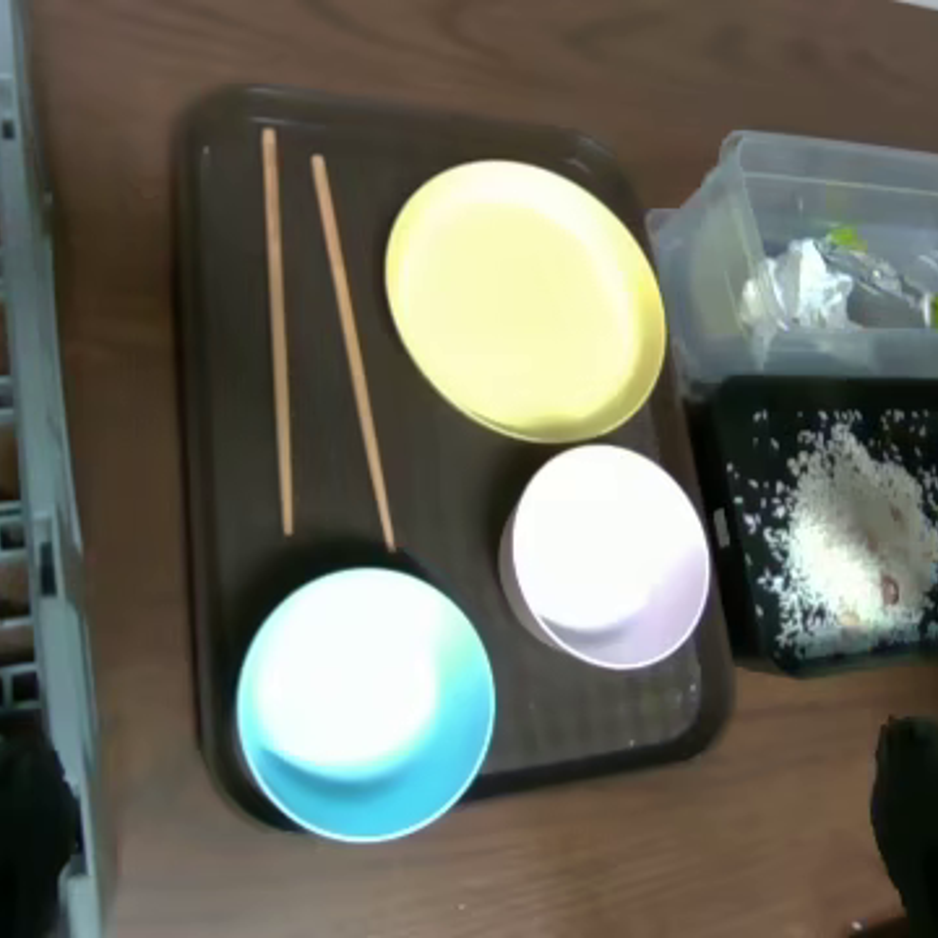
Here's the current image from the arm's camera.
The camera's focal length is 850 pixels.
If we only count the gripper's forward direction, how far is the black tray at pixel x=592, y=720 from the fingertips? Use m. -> 0.291 m
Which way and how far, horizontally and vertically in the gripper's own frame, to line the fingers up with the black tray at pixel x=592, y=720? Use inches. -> 3.0 in right, 10.2 in down
